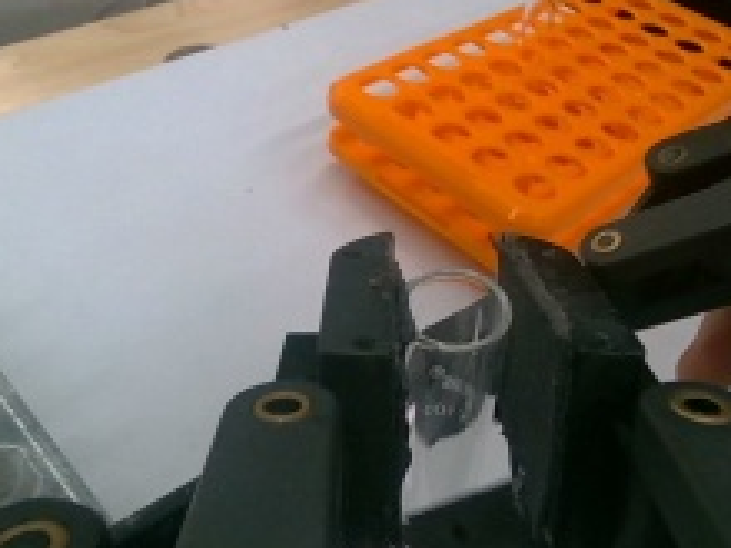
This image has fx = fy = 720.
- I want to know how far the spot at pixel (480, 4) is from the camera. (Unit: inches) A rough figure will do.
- About 20 inches.
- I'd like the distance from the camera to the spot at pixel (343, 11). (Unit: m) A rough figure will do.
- About 0.49 meters.
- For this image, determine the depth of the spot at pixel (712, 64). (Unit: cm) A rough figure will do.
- About 38 centimeters.
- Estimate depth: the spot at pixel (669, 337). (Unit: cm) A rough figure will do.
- About 31 centimeters.
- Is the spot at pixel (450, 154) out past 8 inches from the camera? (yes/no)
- Yes.
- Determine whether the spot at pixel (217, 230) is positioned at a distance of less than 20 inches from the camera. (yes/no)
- Yes.
